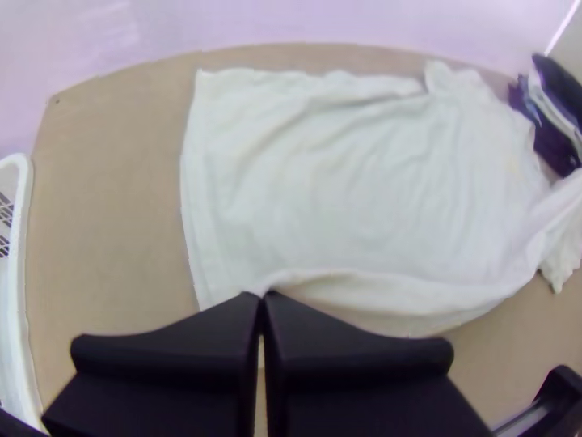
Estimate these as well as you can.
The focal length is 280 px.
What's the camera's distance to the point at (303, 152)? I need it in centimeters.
29.9 cm.
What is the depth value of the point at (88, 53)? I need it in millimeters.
352 mm.
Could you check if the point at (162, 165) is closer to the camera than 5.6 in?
Nope.
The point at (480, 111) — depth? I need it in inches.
16.2 in.
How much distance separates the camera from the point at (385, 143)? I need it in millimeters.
325 mm.
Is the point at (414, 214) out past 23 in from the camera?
Nope.
